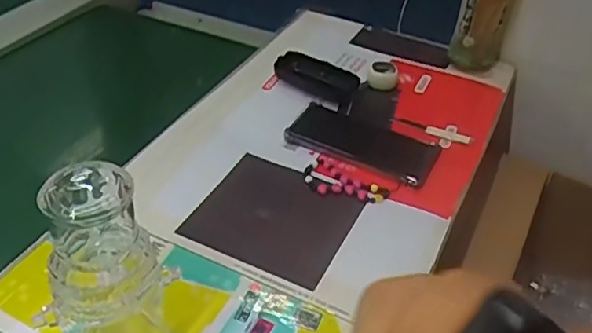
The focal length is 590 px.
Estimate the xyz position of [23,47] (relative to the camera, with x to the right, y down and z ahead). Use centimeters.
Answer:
(-36.7, -16.0, 80.0)

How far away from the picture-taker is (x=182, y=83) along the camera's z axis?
2.596 feet

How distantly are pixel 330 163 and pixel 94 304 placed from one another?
0.328 m

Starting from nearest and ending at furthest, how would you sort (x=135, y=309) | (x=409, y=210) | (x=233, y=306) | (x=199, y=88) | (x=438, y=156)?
(x=135, y=309) < (x=233, y=306) < (x=409, y=210) < (x=438, y=156) < (x=199, y=88)

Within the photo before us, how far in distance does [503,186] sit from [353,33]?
32.2 centimetres

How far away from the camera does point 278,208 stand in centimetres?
59.7

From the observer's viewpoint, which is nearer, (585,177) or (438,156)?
(438,156)

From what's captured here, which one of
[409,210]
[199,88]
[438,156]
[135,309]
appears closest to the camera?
[135,309]

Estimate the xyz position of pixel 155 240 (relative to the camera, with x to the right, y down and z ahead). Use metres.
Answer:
(-0.132, 0.070, 0.559)

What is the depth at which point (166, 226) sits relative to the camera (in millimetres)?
567

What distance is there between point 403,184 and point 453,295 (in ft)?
1.599

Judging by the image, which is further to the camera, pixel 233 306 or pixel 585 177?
pixel 585 177

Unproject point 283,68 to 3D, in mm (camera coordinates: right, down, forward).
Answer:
(-16, -126, 766)

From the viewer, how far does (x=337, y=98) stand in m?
0.736

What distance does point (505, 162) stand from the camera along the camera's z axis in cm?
86.5

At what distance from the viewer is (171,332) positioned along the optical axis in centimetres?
49.0

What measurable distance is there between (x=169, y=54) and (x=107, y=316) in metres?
0.479

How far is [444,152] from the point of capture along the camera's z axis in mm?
685

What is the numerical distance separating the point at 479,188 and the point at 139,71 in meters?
0.525

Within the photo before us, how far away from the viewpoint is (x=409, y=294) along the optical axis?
16.1 cm

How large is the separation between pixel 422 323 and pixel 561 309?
85.9 cm

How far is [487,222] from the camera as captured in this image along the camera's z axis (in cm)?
94.4

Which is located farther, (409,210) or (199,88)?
(199,88)
